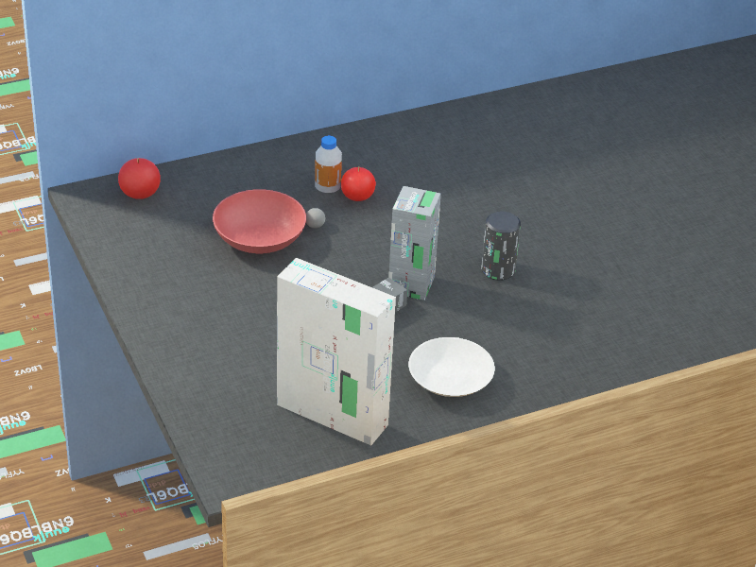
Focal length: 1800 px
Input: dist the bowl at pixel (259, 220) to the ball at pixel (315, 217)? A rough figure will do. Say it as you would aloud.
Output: twelve centimetres
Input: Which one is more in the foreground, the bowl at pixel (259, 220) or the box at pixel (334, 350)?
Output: the box
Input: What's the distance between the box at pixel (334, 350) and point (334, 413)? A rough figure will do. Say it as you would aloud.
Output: fourteen centimetres
